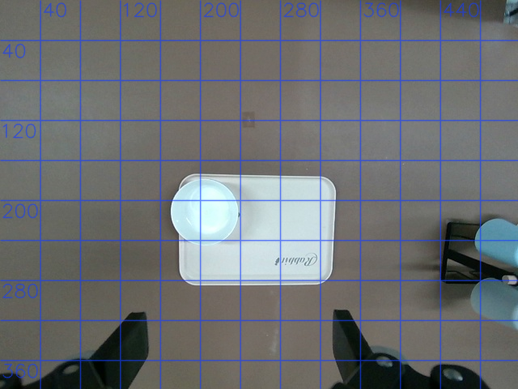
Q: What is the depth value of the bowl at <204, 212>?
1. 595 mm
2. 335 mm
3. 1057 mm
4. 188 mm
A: 1
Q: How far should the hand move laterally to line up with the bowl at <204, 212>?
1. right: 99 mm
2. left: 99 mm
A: 2
